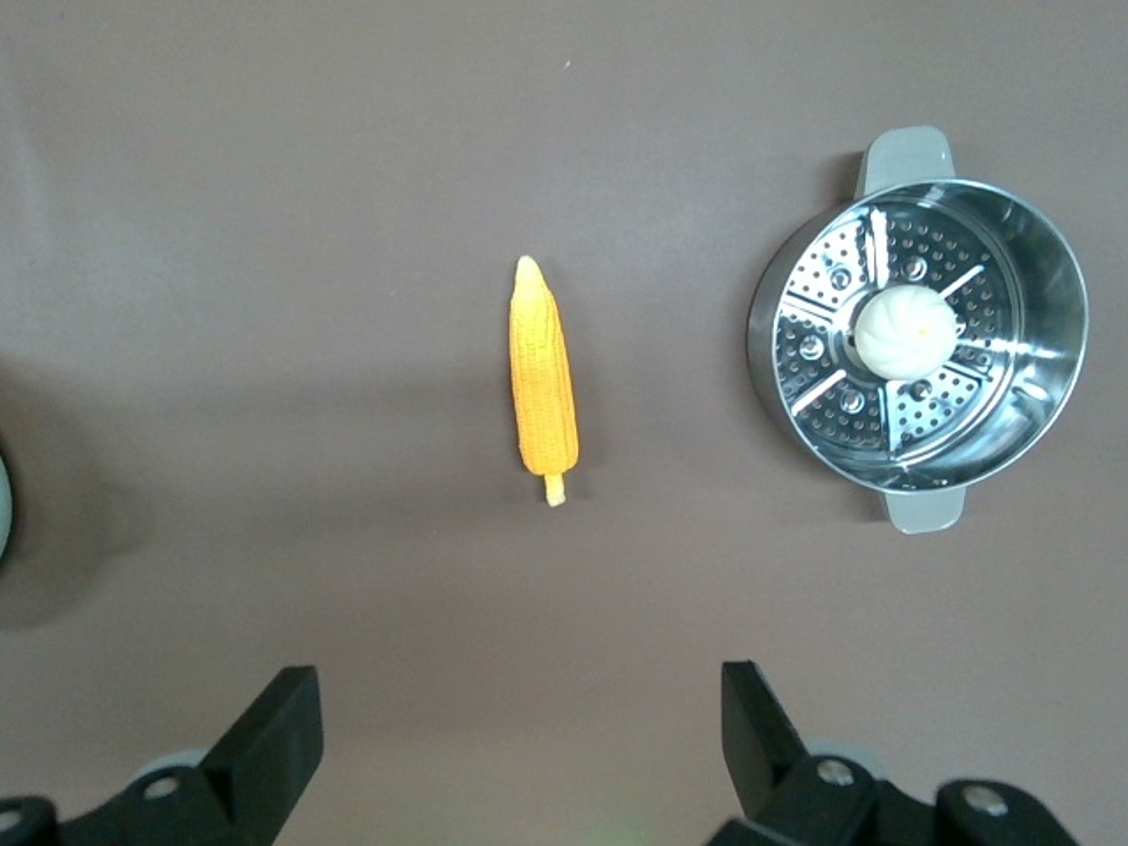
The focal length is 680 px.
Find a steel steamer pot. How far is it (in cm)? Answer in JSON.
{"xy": [1038, 337], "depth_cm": 55.1}
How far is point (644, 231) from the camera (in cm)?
56.9
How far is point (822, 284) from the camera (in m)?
0.576
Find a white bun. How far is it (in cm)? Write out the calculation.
Pixel: (901, 332)
Opposite edges: (905, 284), (905, 381)
Size in pixels = 381 - 284 = 97 px
Real size ≈ 7.8 cm
Depth = focal length * real size / size in pixels = 680 * 7.8 / 97 = 54.7 cm
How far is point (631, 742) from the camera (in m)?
0.654
